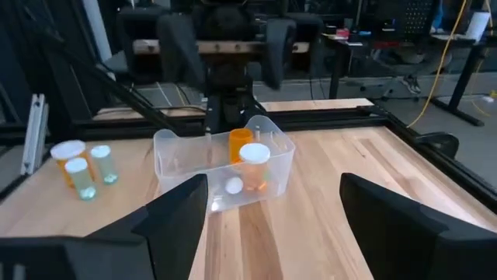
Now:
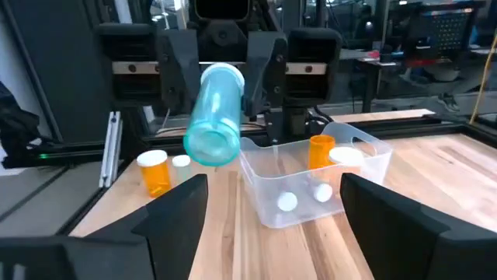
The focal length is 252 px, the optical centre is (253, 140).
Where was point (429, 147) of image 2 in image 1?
[352, 139]
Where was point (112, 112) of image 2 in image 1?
[35, 94]
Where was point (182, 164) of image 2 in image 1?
[101, 155]
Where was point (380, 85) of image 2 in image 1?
[352, 62]
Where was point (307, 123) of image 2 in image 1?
[241, 111]
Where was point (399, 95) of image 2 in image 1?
[369, 73]
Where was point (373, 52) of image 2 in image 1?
[343, 30]
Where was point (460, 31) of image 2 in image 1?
[424, 15]
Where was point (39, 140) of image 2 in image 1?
out of view
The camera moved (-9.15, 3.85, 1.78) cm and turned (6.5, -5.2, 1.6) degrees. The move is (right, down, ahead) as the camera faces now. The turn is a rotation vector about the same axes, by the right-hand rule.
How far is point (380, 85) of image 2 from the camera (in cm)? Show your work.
Match in image 1: (352, 62)
Lens distortion: small
Without the rotation = (352, 62) rotated by (-6.5, 5.2, -1.6) degrees = (374, 87)
Disparity in x = 374 - 380 = -6 px, too small to triangulate
Depth by eye ≈ 343.5 cm
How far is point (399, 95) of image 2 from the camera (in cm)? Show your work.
Match in image 1: (369, 73)
Lens distortion: small
Without the rotation = (369, 73) rotated by (-6.5, 5.2, -1.6) degrees = (393, 97)
Disparity in x = 393 - 399 = -6 px, too small to triangulate
Depth by eye ≈ 333.1 cm
